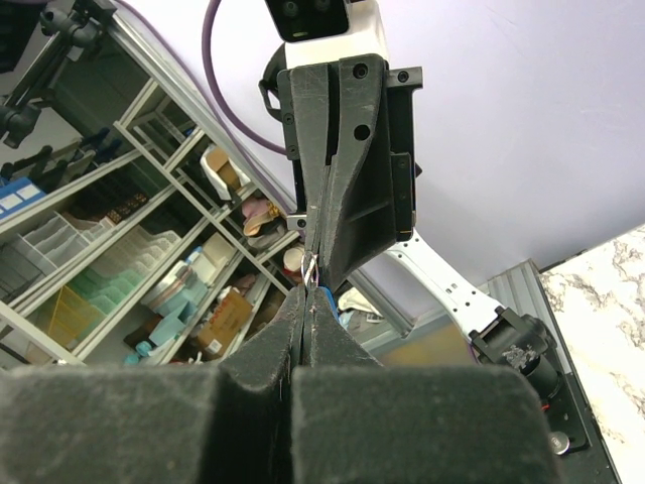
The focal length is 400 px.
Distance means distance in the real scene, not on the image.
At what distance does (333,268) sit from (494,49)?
59.6cm

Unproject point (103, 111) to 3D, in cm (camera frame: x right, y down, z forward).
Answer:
(-148.6, -88.8, 262.3)

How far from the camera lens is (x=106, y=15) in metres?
0.644

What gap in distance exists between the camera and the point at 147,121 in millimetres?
2704

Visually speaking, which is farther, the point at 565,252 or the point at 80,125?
the point at 80,125

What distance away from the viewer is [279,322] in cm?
10.7

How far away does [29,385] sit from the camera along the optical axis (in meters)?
0.033

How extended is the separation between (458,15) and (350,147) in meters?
0.532

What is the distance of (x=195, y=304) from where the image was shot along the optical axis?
2.300 meters

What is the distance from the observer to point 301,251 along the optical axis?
2623 mm

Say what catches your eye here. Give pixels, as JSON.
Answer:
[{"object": "metal ring", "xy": [309, 268]}]

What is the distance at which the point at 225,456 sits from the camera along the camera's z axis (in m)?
0.043

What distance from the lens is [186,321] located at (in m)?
2.218

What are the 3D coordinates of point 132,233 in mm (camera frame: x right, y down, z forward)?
(-1227, -68, 2506)

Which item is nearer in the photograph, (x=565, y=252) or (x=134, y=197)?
(x=565, y=252)

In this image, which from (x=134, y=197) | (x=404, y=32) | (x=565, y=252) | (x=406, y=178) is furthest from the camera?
(x=134, y=197)

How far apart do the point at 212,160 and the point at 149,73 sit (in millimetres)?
1726

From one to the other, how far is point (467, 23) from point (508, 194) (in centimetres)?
30.1
